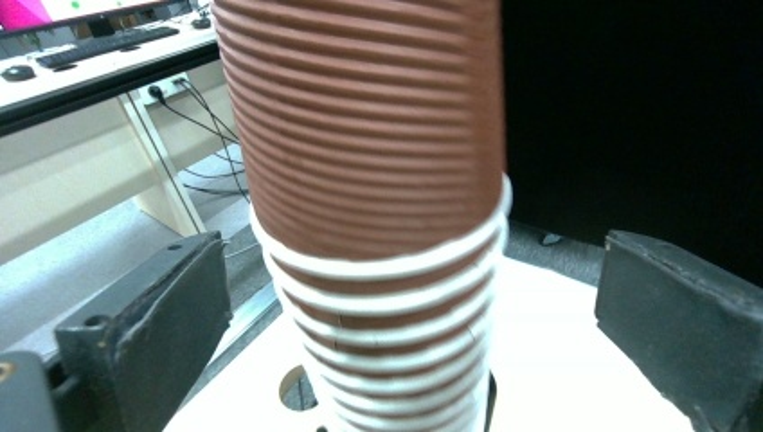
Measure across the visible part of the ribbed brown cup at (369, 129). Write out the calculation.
Physical span ≈ 7.2 cm
Opposite edges: (240, 129), (502, 129)
Span in the image = 502 - 240 = 262 px
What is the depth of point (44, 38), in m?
1.381
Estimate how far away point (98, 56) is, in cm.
118.7
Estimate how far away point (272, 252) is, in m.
0.117
